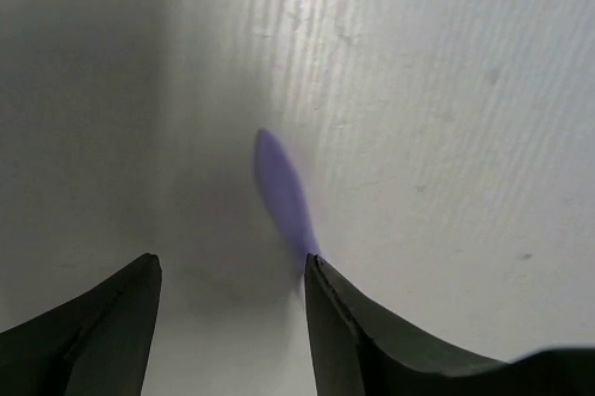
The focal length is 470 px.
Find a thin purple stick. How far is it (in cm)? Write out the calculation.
Pixel: (280, 189)
Edges: (265, 206), (303, 190)
Size in the image = √((303 - 265)² + (206 - 190)²) = 41 px
Real size ≈ 1.3 cm
Depth = focal length × real size / size in the image = 470 × 1.3 / 41 = 14.9 cm
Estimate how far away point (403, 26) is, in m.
0.13
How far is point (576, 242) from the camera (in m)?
0.17
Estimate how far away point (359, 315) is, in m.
0.10
